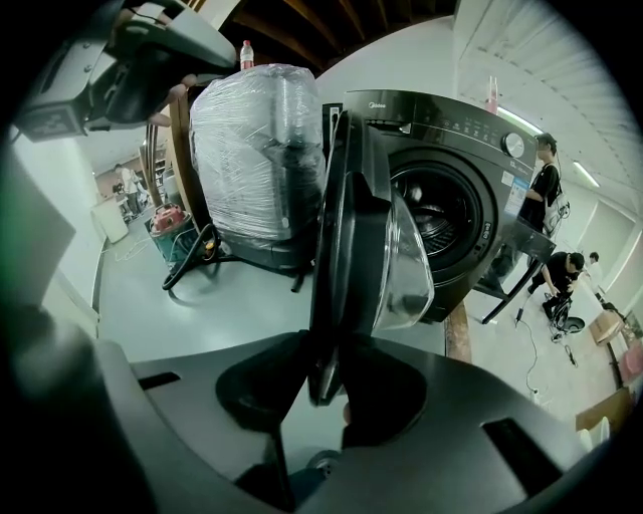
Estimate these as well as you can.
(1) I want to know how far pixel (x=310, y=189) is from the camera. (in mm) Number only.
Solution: 792
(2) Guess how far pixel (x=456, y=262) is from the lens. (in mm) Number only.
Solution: 439
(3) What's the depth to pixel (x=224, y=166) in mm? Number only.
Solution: 588
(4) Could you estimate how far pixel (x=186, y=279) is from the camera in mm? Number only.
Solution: 839
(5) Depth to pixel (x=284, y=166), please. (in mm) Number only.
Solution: 588
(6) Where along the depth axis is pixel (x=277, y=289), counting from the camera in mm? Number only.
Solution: 827
